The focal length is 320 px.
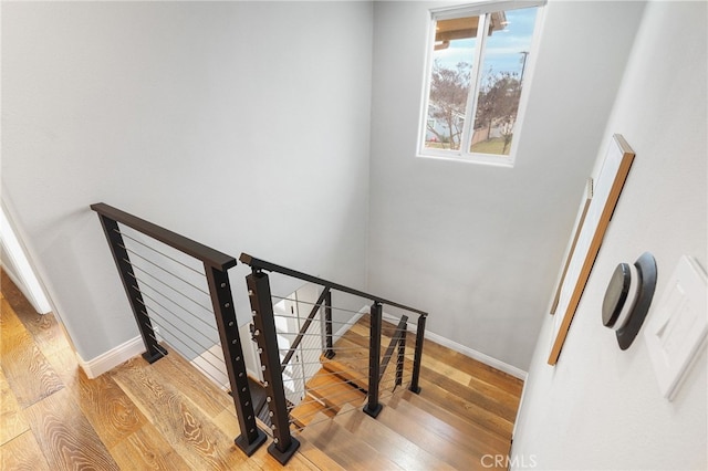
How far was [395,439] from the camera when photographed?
75.1 inches

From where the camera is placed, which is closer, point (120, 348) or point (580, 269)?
point (580, 269)

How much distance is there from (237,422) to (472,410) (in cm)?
257

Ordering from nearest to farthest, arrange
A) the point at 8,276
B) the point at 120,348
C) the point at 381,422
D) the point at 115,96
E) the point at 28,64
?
1. the point at 28,64
2. the point at 115,96
3. the point at 120,348
4. the point at 381,422
5. the point at 8,276

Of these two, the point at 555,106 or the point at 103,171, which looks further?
the point at 555,106

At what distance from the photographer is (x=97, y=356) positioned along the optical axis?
70.0 inches

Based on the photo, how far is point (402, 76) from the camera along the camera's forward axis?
3.15 meters

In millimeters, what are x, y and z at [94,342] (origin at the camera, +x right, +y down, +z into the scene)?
(-1418, 584, 1753)

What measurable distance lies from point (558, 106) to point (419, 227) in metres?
1.67

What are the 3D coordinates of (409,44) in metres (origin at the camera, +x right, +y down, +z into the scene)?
(0.52, -1.79, 3.00)

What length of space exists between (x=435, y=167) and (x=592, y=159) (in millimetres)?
1296

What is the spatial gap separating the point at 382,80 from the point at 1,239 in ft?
10.9

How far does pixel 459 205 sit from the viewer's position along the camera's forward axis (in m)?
3.27

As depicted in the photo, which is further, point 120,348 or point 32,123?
point 120,348

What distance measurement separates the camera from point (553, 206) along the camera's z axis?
2781 millimetres

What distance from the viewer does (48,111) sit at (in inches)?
54.1

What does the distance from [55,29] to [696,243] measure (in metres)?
2.13

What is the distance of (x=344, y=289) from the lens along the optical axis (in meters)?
1.54

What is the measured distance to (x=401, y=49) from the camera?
3.07 meters

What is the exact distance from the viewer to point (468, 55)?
291 centimetres

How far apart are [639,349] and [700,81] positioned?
539 millimetres

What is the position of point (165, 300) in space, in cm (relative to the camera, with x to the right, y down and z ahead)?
(-123, 42, 210)

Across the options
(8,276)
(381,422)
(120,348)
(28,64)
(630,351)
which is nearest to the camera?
(630,351)
